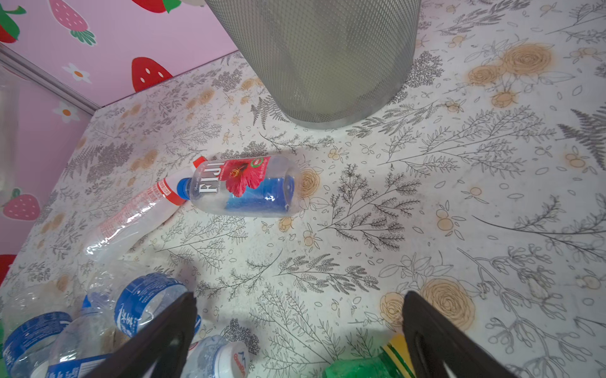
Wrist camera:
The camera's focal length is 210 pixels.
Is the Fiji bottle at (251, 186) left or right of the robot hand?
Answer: left
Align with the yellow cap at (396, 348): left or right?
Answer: right
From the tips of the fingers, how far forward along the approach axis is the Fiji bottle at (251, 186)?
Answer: ~14.1 centimetres
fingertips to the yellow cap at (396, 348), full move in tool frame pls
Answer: 7.4 centimetres right, then 9.0 centimetres down, then 3.2 centimetres forward
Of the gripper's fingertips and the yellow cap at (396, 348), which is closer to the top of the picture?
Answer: the gripper's fingertips
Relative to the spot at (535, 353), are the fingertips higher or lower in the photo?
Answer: higher
